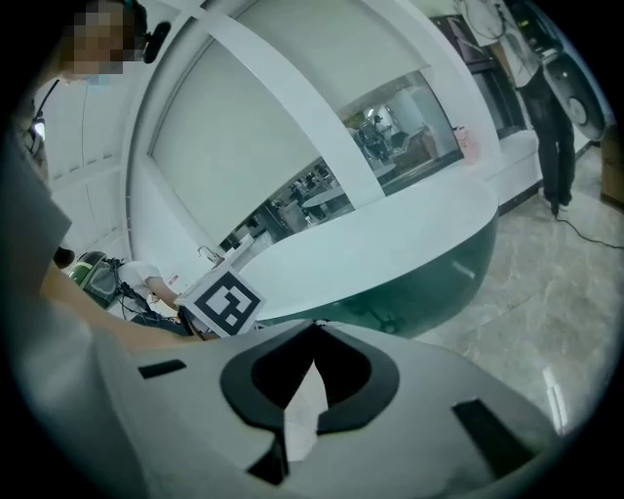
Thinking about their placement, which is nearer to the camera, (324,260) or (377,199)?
(377,199)

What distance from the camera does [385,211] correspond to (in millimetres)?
794

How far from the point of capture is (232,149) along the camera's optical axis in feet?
3.210

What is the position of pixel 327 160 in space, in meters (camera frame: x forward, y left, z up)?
(0.790, -0.081, 0.516)

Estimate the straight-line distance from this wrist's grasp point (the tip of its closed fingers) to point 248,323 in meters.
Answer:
0.078

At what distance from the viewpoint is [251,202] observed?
3.938 ft

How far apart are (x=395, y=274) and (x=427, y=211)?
1.961 ft

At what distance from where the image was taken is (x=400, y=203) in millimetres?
747

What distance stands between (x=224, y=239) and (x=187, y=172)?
2.756 ft

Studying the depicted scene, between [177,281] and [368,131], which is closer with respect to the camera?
[368,131]

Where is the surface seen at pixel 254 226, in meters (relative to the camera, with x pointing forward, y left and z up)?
(1.508, 0.623, 0.230)

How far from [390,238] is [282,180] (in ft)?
2.822

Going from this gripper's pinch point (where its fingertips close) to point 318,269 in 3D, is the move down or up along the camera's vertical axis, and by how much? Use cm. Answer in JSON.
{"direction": "down", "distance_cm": 9.2}

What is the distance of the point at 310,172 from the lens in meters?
1.145

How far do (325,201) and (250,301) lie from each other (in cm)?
135.3

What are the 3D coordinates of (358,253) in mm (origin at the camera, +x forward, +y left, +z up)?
(918, -288, -38)

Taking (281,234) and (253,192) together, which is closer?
(253,192)

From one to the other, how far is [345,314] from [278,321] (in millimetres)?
208

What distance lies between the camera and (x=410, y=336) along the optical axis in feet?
1.870

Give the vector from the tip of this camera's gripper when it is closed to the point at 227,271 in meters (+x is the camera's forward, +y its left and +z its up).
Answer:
(0.044, 0.089, 0.027)

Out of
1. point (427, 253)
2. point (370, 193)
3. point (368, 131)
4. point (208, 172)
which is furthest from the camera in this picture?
point (208, 172)

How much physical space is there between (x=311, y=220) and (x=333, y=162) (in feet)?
2.453

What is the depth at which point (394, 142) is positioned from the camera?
0.931 metres

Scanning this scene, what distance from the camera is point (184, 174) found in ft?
3.876

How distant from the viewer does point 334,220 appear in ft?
3.047

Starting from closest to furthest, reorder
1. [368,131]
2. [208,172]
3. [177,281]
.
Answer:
[368,131] < [208,172] < [177,281]

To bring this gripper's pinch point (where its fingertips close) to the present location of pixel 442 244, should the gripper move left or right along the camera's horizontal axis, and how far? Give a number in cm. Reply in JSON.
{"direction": "right", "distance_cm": 33.7}
